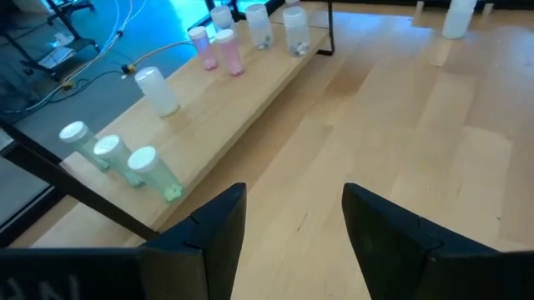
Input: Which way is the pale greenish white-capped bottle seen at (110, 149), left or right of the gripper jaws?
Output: left
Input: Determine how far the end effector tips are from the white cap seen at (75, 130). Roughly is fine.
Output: 12 inches
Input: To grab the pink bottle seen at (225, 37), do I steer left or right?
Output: left
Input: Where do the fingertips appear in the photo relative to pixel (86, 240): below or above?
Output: above
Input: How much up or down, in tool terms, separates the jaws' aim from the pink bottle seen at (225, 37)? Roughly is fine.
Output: up 3 inches
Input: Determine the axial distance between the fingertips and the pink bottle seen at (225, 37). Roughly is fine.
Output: 12 inches
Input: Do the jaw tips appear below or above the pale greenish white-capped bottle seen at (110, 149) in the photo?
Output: below
